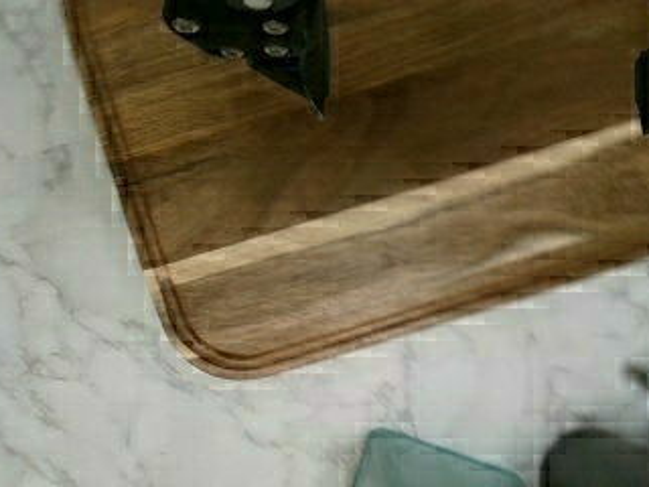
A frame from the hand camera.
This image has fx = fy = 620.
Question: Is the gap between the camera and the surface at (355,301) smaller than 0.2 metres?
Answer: No.

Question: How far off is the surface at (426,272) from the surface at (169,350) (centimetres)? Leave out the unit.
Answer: 18.1

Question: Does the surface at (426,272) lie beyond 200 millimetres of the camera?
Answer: Yes.

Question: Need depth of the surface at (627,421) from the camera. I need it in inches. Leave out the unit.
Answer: 16.7

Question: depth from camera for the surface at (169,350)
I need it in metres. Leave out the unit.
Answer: 0.429

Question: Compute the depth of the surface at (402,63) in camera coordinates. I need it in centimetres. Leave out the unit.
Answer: 42.0

